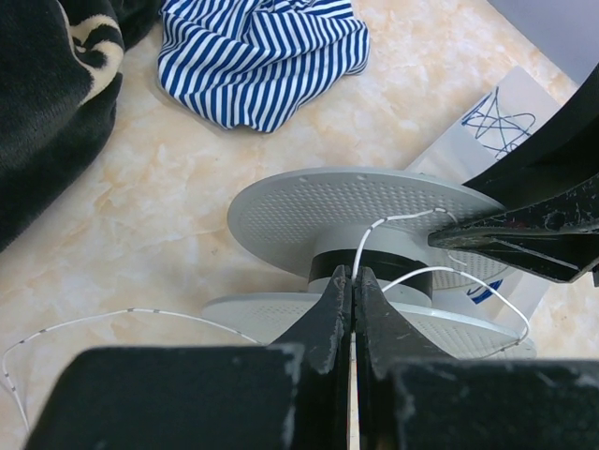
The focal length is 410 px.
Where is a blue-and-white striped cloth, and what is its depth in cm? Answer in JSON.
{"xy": [255, 53], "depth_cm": 37.8}
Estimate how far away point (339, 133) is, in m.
0.432
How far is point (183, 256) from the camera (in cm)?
33.6
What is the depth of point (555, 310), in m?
0.436
